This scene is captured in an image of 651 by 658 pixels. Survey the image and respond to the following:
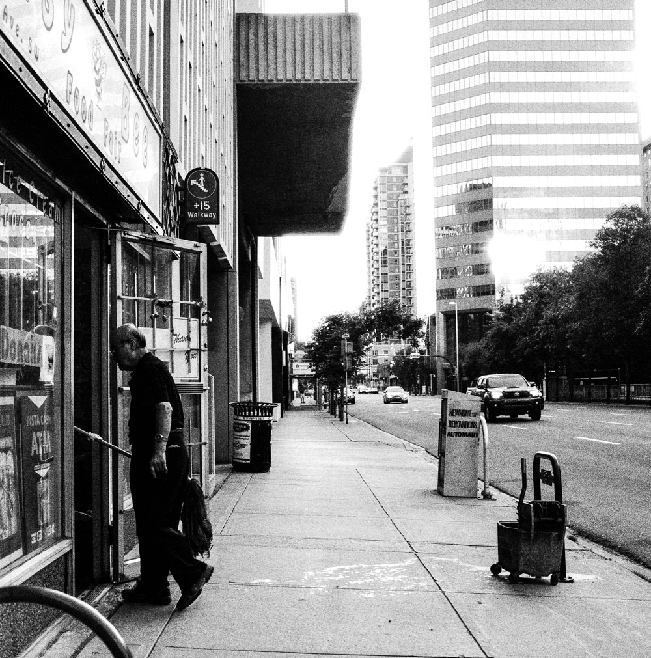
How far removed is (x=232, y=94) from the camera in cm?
1402

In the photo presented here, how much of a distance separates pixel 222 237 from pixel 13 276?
815 cm

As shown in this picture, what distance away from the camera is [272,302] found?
1143 inches

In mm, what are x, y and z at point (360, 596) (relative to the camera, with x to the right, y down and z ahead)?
(241, 1818, 5480)

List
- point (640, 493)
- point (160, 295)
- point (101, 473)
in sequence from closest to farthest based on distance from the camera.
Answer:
point (101, 473) → point (160, 295) → point (640, 493)

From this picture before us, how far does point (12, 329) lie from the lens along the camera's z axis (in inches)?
169

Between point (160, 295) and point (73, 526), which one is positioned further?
point (160, 295)

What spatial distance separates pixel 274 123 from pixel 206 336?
906 centimetres

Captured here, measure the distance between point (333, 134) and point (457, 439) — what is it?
8493 millimetres

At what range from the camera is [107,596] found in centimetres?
529

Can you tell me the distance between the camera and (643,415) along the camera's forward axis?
30.7m

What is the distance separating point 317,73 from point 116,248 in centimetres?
853

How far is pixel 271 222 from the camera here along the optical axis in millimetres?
23016

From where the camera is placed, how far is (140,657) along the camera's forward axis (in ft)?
13.8

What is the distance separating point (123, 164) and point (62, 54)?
1604 millimetres

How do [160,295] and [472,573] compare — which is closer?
[472,573]

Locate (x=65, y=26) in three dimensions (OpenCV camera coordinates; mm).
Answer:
(-1318, -1534, 4086)

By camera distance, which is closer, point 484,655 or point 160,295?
point 484,655

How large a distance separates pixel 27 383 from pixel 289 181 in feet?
51.9

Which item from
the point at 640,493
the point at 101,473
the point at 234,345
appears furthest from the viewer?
the point at 234,345

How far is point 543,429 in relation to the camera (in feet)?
77.6

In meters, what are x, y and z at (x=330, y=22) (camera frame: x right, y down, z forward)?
(0.08, -5.15, 13.55)

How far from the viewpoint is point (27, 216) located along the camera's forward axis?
455 cm
